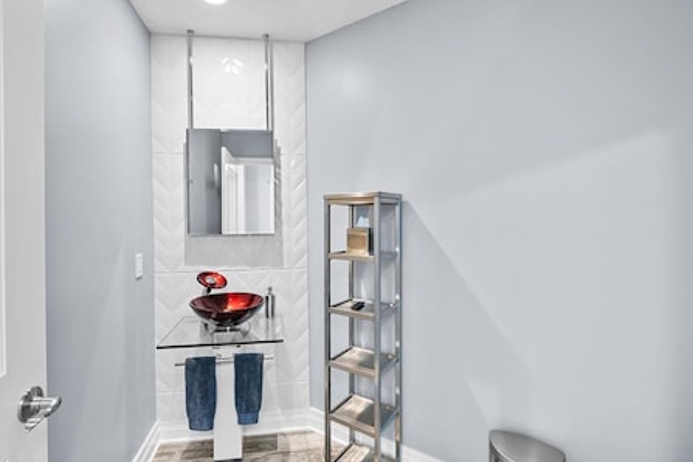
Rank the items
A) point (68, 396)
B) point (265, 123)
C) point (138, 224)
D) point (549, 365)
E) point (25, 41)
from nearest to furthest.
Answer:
point (25, 41), point (68, 396), point (549, 365), point (138, 224), point (265, 123)

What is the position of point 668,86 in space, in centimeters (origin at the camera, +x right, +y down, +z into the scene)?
(109, -50, 137)

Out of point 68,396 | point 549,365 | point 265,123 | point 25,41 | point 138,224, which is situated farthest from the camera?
point 265,123

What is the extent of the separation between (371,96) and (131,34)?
1245mm

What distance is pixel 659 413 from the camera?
1413mm

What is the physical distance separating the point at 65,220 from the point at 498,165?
1681 mm

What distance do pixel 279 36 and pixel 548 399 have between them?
225 cm

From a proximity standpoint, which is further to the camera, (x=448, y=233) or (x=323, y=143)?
(x=323, y=143)

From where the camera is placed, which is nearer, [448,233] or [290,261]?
[448,233]

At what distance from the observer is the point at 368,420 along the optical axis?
1892 millimetres

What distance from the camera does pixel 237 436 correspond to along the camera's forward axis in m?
1.99

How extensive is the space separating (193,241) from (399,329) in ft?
4.20

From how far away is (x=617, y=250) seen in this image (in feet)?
4.77

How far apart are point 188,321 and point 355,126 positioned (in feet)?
4.65

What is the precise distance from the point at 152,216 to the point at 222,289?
0.58 metres

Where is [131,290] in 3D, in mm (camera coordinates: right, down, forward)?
(-1062, 290, 1802)

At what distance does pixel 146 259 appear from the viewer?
205 cm

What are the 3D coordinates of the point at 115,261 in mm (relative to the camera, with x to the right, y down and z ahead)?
(-1029, 132, 1621)

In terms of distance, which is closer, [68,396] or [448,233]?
[68,396]

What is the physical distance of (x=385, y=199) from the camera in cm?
182

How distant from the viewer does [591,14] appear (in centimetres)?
148

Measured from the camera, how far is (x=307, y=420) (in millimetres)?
2341

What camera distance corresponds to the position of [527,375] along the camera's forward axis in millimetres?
1636
